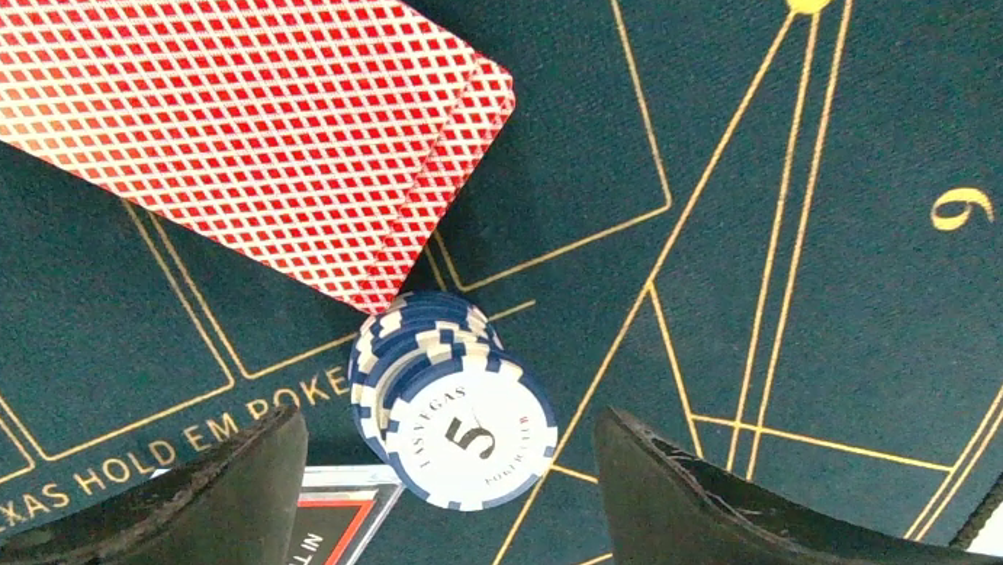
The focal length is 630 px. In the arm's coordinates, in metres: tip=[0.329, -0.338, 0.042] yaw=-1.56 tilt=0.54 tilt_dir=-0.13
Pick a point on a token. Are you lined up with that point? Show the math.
Token: at (472, 435)
Spot straight below the gripper: (442, 416)
Offset right in the picture: about 0.006 m
Offset up in the picture: about -0.002 m
Picture right, in the arm's axes = (cos(yaw), sin(yaw)) = (cos(-1.56), sin(-1.56)) = (0.011, -1.000)
Picture up, in the arm's axes = (-sin(yaw), cos(yaw)) = (1.000, 0.011)
Move = offset right * picture right + offset up * picture up = 0.006 * (0.011, -1.000) + (-0.002) * (1.000, 0.011) = (-0.002, -0.006) m
New position = tip + move = (0.329, -0.338) + (-0.002, -0.006) = (0.327, -0.344) m
Distance to move = sqrt((-0.002)^2 + (-0.006)^2) = 0.006 m
Lined up (within 0.02 m)? 0.006 < 0.02, so yes
